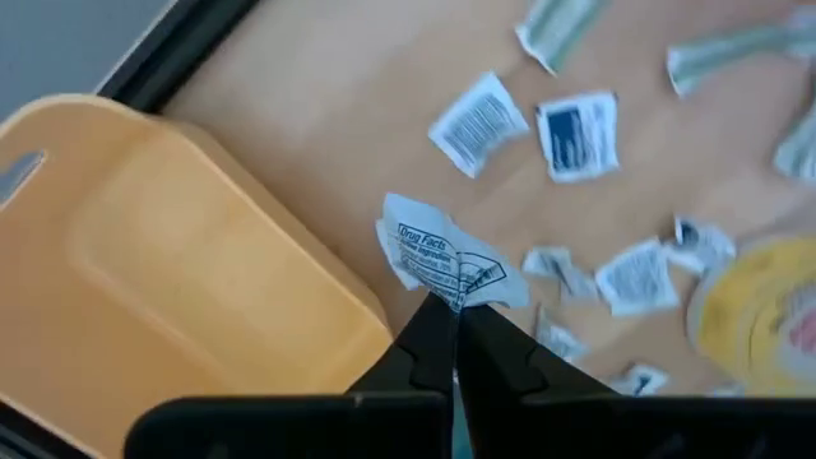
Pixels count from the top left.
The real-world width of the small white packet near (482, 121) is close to 46 millimetres.
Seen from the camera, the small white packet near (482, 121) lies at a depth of 230 millimetres.
